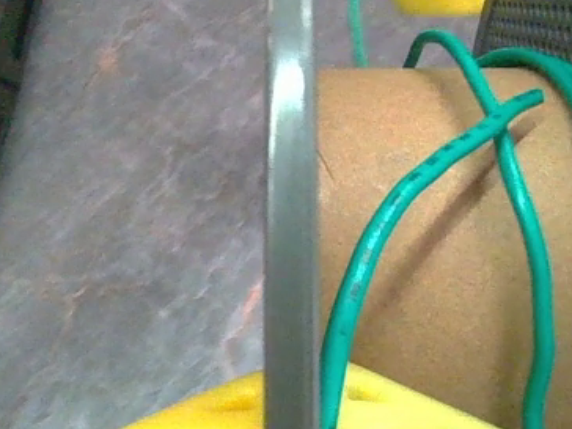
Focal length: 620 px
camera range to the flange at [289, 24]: 5 cm
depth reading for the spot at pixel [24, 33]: 35 cm
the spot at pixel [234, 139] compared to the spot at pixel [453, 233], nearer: the spot at pixel [453, 233]
